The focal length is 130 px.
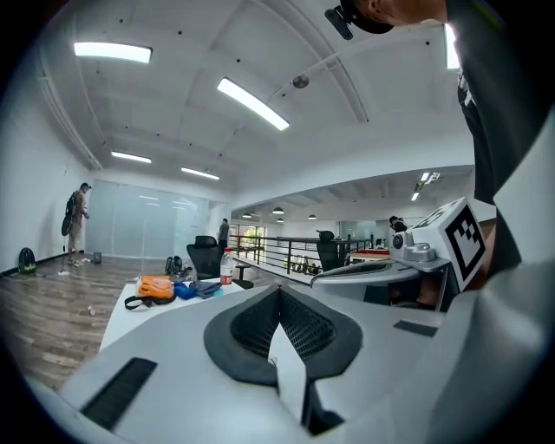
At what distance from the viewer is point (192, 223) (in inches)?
174.36

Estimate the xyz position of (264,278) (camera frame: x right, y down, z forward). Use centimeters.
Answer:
(-36.1, 147.0, 316.4)

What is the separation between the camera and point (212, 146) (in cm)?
368.1

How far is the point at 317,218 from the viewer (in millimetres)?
5233

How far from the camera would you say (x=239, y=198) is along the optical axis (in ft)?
17.05

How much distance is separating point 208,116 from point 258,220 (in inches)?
158.25

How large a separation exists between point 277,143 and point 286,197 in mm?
1656

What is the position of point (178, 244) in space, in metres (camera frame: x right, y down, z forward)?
(-3.557, 0.838, 3.916)

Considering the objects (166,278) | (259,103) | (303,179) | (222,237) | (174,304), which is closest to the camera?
(174,304)

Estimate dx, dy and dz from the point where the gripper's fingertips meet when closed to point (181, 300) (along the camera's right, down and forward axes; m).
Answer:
(-0.434, 0.294, 0.333)

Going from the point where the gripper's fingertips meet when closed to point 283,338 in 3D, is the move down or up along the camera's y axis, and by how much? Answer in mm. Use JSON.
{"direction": "down", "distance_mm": 307}

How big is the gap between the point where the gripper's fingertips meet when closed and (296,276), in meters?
3.42

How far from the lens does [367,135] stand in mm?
2084

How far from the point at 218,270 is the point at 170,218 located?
146.91 inches

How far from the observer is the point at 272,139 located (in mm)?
3392

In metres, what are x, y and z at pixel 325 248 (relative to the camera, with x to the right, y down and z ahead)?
(0.641, 0.376, 1.727)

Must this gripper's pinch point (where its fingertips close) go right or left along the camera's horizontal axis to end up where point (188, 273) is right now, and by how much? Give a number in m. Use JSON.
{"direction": "left", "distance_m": 2.207}

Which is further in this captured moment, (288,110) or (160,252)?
(160,252)

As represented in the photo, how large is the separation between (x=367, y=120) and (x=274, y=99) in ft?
6.50

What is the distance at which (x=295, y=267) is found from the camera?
3.71 meters

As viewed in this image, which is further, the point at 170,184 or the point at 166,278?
the point at 170,184

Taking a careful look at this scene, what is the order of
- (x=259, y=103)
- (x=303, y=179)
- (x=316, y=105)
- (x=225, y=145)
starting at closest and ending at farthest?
(x=259, y=103) → (x=316, y=105) → (x=303, y=179) → (x=225, y=145)

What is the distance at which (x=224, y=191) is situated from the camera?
547.5 cm

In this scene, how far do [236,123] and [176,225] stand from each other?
151.87 inches

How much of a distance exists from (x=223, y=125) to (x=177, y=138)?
5.458 feet

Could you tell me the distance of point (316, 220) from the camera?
17.200ft

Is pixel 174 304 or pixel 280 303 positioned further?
pixel 174 304
